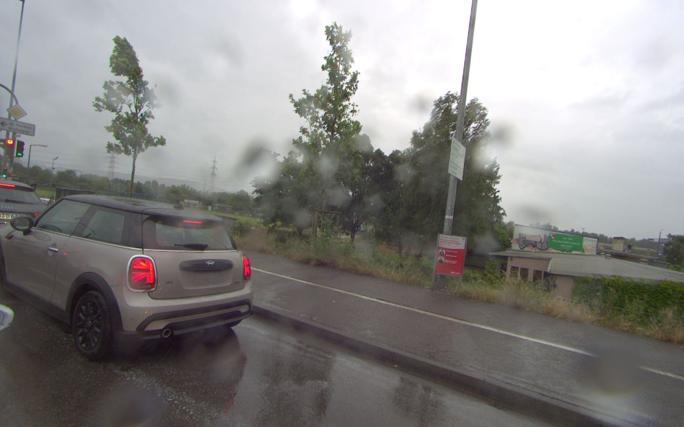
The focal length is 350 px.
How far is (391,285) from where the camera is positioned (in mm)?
7925

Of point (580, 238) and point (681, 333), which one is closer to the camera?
point (681, 333)

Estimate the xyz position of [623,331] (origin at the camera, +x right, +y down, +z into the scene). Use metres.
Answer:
(5.02, 1.87, 6.29)

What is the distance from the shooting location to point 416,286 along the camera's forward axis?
824 centimetres

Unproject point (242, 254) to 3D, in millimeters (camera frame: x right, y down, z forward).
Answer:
(-1131, 340, 3942)

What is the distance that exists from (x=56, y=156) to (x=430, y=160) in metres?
27.4

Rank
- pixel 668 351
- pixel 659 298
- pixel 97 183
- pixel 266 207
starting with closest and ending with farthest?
pixel 668 351 → pixel 659 298 → pixel 97 183 → pixel 266 207

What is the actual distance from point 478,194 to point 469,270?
28249 mm

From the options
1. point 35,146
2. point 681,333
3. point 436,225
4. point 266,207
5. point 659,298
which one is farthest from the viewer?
point 266,207

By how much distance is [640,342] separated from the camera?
571 centimetres

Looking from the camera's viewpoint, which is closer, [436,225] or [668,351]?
[668,351]

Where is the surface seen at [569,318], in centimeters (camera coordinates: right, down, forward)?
(431, 176, 671)

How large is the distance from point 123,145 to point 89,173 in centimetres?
582

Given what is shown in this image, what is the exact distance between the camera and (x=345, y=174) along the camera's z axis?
36.4 ft

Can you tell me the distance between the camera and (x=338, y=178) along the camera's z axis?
1115 cm

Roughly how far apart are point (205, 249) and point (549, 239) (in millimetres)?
55016

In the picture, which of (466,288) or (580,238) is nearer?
(466,288)

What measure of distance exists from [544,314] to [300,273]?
5110 mm

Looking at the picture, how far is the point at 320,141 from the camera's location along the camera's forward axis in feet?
32.8

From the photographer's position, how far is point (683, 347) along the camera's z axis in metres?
5.66

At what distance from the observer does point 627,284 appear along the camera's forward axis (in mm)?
15296

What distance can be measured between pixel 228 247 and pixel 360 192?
4064 centimetres

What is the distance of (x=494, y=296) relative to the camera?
298 inches
